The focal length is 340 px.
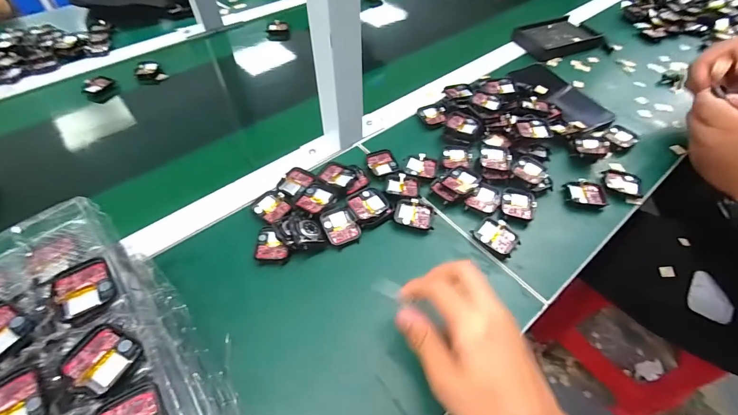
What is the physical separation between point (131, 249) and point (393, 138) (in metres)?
0.33

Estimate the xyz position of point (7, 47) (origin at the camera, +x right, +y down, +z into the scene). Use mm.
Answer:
(-638, -283, 602)

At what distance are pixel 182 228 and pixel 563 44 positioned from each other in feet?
2.25

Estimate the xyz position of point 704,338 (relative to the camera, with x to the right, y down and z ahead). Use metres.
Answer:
(0.522, 0.205, 0.531)

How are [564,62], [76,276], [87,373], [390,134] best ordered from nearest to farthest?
[87,373]
[76,276]
[390,134]
[564,62]

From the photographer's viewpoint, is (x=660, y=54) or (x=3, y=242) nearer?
(x=3, y=242)

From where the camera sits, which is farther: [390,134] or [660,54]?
[660,54]

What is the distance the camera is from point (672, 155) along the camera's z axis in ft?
1.53

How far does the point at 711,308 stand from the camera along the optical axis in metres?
0.51

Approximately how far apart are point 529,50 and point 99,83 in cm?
74.1

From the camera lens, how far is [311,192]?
0.40m

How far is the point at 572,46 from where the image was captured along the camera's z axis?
61.8 centimetres

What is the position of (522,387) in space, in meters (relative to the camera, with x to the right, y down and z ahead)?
(0.102, 0.119, 0.226)

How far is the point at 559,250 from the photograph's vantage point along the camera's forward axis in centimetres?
37.0

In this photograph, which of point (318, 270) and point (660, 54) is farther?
point (660, 54)

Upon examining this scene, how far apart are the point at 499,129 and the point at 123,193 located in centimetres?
47.6

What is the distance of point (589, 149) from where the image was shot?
0.44 m

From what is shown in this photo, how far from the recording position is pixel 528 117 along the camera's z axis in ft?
1.50

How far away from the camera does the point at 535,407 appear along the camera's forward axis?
22.2cm

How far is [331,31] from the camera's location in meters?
0.34

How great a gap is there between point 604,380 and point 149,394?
105.5 centimetres

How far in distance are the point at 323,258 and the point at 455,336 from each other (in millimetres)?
173

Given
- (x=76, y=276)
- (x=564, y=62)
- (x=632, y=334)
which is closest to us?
(x=76, y=276)
